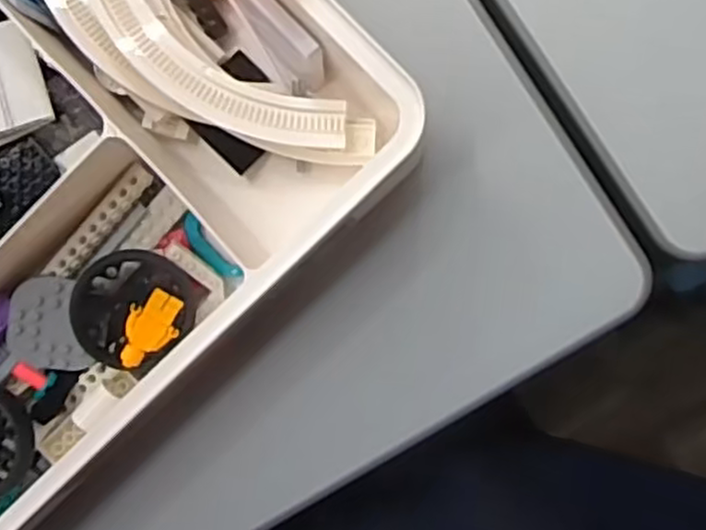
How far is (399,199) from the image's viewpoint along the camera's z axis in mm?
383

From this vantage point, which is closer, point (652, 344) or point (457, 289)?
point (457, 289)

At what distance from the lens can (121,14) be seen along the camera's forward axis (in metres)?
0.347

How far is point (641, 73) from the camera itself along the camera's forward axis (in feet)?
1.245

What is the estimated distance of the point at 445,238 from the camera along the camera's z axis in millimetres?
381

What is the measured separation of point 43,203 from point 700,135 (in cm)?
32.2

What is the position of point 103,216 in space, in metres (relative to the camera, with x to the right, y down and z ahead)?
(-0.125, -0.025, 0.360)

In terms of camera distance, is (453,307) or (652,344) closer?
(453,307)

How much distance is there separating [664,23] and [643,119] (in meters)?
0.050

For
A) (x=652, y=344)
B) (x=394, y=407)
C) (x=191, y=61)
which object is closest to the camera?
(x=191, y=61)

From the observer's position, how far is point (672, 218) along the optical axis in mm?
371

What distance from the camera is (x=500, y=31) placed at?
1.235 feet

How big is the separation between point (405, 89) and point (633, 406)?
2.632 ft

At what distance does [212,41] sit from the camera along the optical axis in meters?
0.368

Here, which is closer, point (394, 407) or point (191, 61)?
point (191, 61)

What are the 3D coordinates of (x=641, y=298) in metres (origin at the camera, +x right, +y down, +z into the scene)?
(0.142, 0.016, 0.368)

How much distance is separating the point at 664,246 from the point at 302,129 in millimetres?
189

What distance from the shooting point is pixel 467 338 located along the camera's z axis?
379mm

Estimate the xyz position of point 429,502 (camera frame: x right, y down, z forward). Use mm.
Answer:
(38, 118, 363)

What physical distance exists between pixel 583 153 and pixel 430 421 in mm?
158

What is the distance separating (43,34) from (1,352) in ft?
0.532

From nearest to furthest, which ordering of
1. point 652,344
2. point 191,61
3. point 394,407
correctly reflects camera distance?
point 191,61 → point 394,407 → point 652,344

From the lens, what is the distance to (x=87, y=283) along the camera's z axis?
1.156 feet
